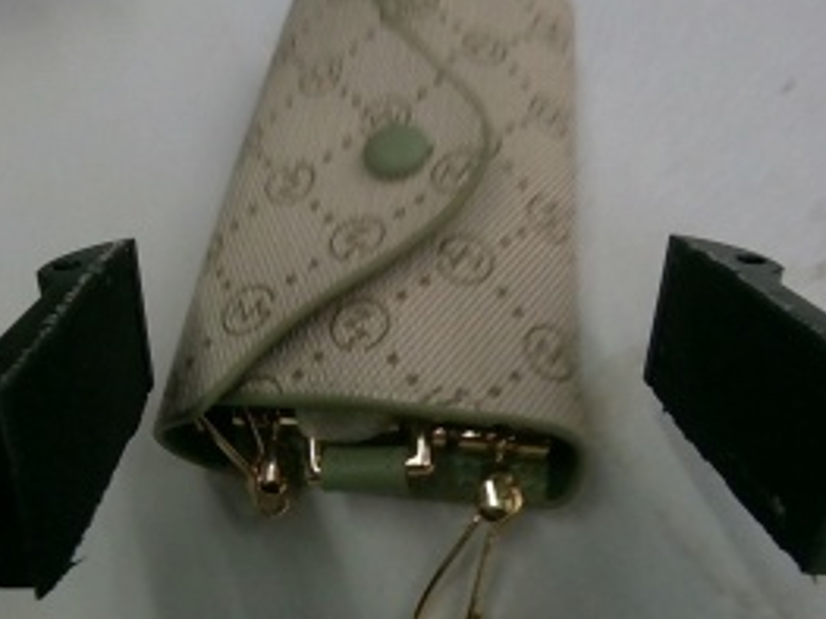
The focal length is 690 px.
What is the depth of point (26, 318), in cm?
7.9
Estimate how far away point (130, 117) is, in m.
0.17
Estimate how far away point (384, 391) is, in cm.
8.9
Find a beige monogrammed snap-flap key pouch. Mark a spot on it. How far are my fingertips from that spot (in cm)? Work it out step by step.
Where the fingertips would meet: pixel (398, 356), depth ≈ 11.2 cm
Beige monogrammed snap-flap key pouch: pixel (375, 372), depth ≈ 9.0 cm
Forward = object depth - fingertip depth = 9.0 - 11.2 = -2.2 cm
Right of the fingertips ≈ -0.5 cm
Down from the fingertips ≈ 0.1 cm
Total distance = √(forward² + right² + down²) = √((-2.2)² + (-0.5)² + 0.1²) = 2.3 cm
